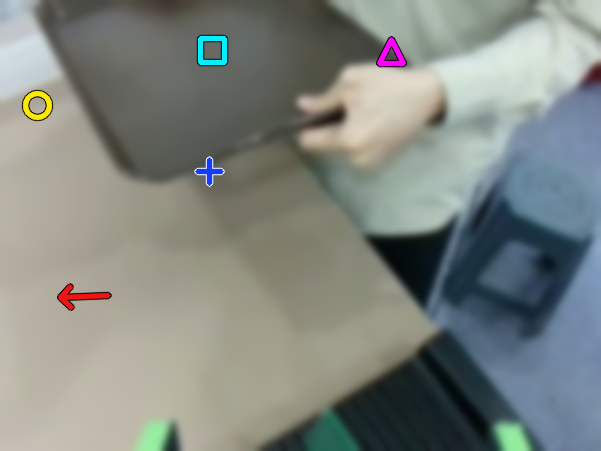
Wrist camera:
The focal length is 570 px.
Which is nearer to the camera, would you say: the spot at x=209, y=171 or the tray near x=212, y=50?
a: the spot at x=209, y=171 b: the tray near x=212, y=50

b

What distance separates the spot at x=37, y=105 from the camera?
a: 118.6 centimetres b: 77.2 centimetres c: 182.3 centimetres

b

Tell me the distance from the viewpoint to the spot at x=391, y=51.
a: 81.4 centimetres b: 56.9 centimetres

b

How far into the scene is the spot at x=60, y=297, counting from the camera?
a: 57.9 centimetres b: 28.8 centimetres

a

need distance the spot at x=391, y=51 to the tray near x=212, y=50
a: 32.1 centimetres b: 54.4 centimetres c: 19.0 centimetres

c

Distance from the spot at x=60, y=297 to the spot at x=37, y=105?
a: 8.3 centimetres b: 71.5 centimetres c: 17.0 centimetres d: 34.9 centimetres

d

